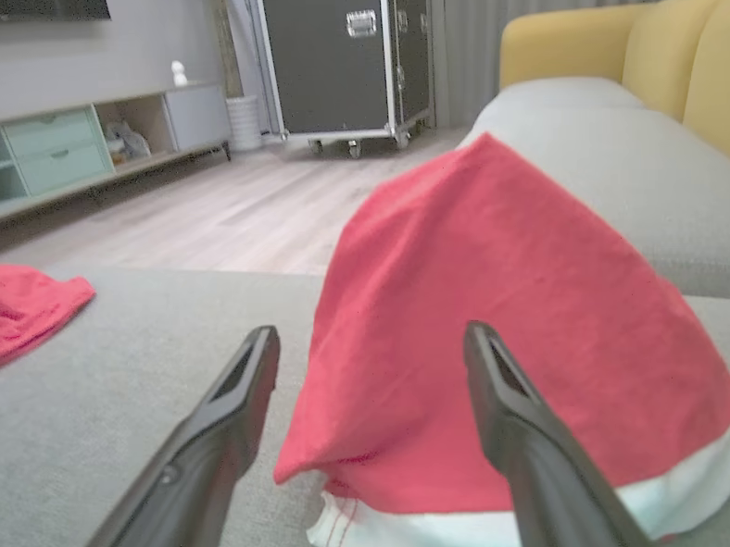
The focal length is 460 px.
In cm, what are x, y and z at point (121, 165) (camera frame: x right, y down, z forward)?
(-126.9, -56.4, 240.8)

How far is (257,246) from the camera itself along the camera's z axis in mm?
1584

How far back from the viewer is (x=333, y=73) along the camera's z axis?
254.8 centimetres

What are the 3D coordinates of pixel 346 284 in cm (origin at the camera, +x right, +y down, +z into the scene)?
(-0.8, 0.5, 20.4)

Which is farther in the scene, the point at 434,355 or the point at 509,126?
the point at 509,126

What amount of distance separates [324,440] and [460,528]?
0.062 m

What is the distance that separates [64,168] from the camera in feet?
6.580

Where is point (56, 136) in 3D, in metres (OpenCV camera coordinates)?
(-1.326, -0.588, 1.972)

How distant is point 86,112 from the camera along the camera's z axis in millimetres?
2096

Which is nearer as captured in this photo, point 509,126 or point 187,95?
point 509,126

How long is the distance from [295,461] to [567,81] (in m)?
2.399

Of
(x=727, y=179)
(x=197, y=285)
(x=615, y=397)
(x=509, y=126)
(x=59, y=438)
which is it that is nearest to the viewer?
(x=615, y=397)

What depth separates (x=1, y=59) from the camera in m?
2.058

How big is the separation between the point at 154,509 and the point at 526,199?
0.517 feet

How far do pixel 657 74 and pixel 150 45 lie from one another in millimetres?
2725

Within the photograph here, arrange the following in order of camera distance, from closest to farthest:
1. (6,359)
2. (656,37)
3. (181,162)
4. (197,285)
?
(6,359) → (197,285) → (656,37) → (181,162)

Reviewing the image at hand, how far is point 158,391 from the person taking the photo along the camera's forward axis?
286mm

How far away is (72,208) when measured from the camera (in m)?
2.353

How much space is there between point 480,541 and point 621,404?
0.235ft

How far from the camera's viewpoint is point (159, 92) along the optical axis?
8.103 ft

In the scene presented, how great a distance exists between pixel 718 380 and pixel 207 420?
20.1 cm

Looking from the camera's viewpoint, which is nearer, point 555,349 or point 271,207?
point 555,349

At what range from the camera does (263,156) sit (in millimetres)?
3130
